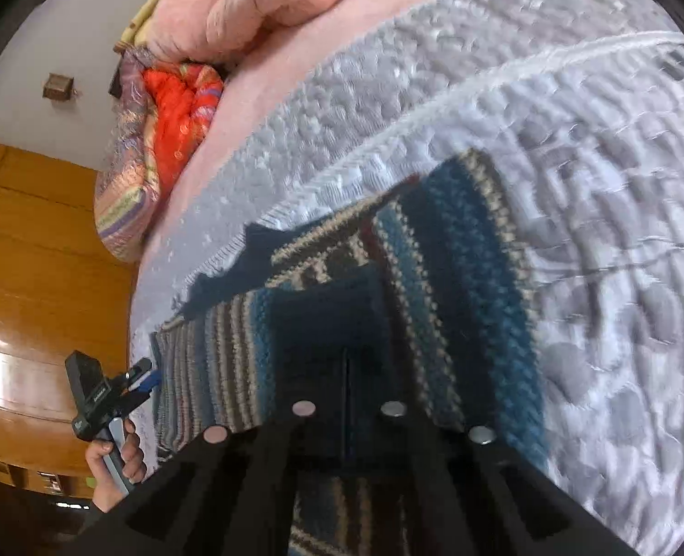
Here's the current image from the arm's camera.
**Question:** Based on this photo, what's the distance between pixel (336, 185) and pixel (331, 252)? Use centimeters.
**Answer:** approx 7.1 centimeters

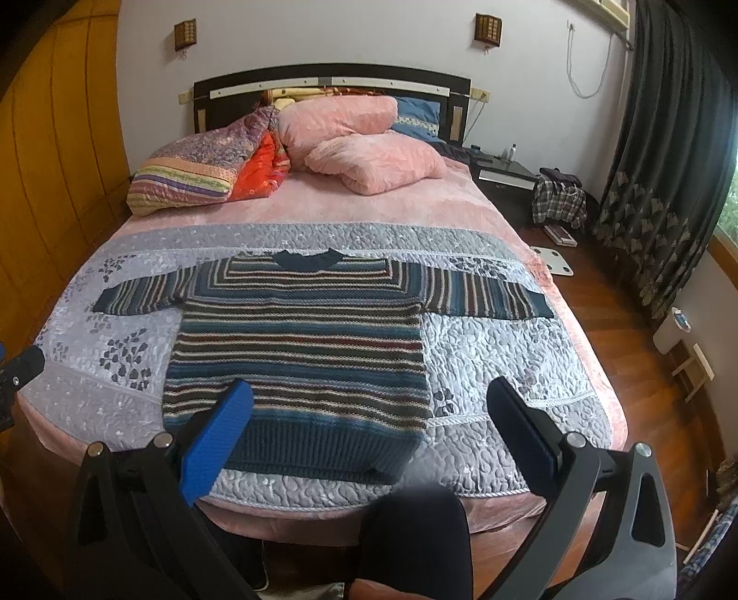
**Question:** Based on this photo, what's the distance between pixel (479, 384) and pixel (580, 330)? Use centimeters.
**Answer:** approx 42.8 centimeters

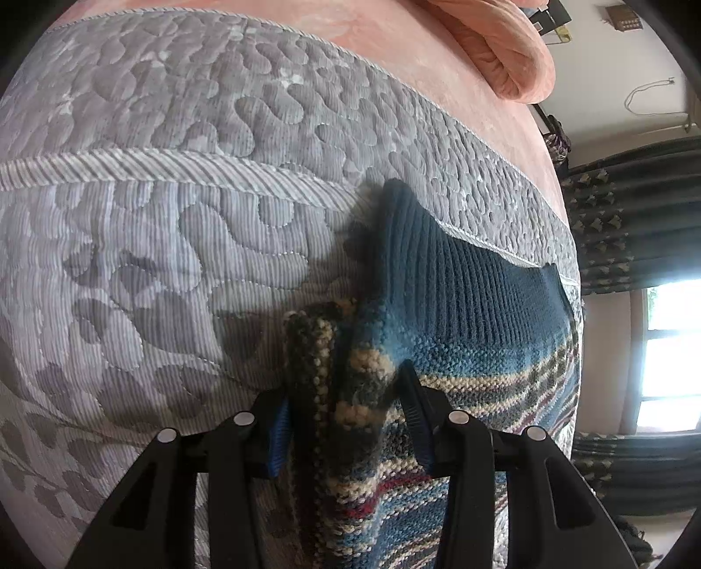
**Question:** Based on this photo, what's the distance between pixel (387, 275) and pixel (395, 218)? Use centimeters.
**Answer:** approx 3.7 centimeters

